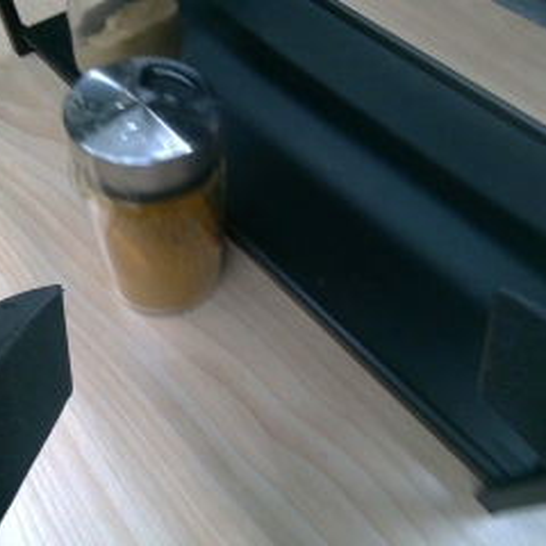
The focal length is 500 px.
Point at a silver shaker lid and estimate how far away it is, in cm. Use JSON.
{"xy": [142, 108], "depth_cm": 17.3}
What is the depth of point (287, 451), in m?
0.216
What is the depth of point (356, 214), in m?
0.275
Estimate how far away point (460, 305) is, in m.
0.245
